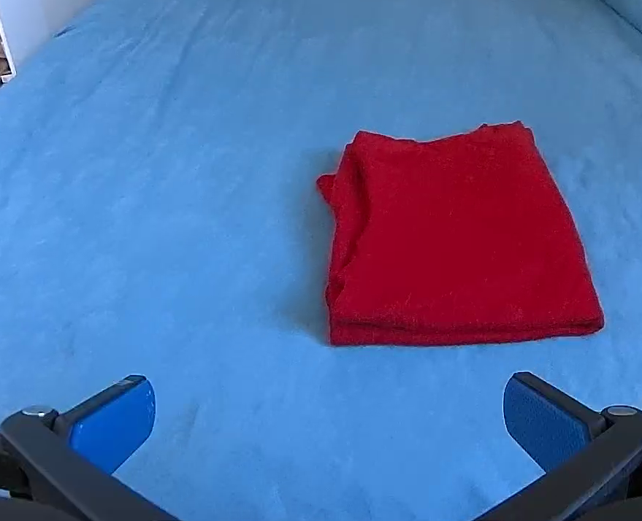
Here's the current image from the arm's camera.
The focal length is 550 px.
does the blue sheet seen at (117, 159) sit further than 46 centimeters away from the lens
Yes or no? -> Yes
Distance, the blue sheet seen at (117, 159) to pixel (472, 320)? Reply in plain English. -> A straight line from the blue sheet seen at (117, 159) to pixel (472, 320) would be 43.4 centimeters long.
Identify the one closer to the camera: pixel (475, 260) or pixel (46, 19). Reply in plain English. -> Of pixel (475, 260) and pixel (46, 19), the shallower in depth is pixel (475, 260).
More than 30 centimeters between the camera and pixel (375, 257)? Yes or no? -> Yes
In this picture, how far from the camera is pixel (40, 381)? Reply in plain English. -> Seen from the camera, pixel (40, 381) lies at a depth of 38.1 centimeters.
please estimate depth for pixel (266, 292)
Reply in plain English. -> Measured from the camera, pixel (266, 292) is 44.3 centimeters away.
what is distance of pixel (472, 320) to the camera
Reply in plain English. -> Pixel (472, 320) has a depth from the camera of 39.8 centimeters.
